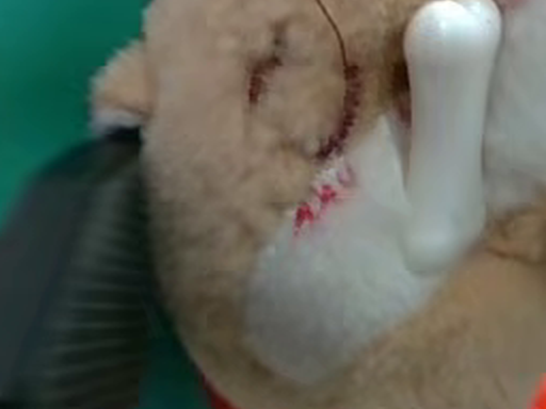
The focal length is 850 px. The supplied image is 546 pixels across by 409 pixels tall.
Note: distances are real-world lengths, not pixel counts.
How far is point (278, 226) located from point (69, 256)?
0.061 ft

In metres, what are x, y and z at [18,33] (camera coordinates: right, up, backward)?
(-0.028, 0.019, -0.094)

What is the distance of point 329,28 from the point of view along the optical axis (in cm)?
7.8

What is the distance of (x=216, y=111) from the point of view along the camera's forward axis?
0.08 metres

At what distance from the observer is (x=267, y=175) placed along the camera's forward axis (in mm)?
78

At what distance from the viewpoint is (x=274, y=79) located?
3.09 inches

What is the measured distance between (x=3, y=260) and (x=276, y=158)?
0.03m

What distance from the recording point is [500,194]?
7.8 centimetres

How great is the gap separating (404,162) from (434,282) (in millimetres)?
12

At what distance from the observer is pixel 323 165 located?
0.08 metres

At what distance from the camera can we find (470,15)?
0.07m

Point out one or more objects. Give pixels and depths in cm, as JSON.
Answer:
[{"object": "plush toy", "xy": [406, 79], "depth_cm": 7.9}]

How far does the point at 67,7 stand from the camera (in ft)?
0.31

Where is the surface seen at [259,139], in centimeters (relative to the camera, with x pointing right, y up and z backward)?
(-0.1, 0.6, -7.9)
